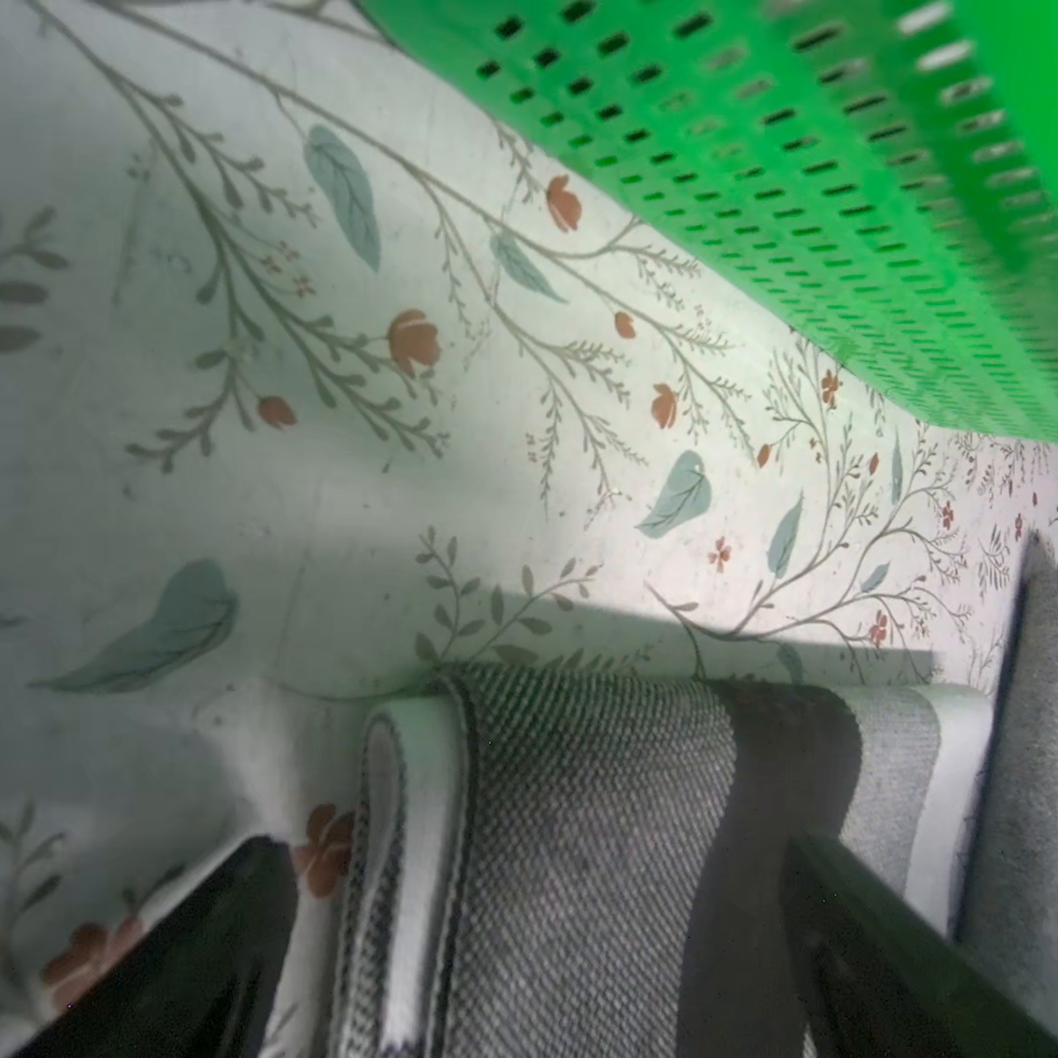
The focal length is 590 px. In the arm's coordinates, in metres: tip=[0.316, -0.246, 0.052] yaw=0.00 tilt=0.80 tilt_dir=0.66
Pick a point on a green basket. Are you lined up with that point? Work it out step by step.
Green basket: pixel (975, 182)
Spot straight below the gripper: (503, 842)
Error right in the image ≈ 0.055 m
Error up in the image ≈ 0.102 m
Image right, in the arm's axes = (cos(yaw), sin(yaw)) = (cos(0.00), sin(0.00)) = (1.000, 0.000)
Image up, in the arm's axes = (-sin(yaw), cos(yaw)) = (0.000, 1.000)
Move = error right * image right + error up * image up = 0.055 * (1.000, 0.000) + 0.102 * (0.000, 1.000) = (0.055, 0.102) m
New position = tip + move = (0.316, -0.246) + (0.055, 0.102) = (0.371, -0.144) m
Length of the move = sqrt(0.055^2 + 0.102^2) = 0.116 m
Lined up (within 0.02 m)? 0.116 >= 0.02, so no
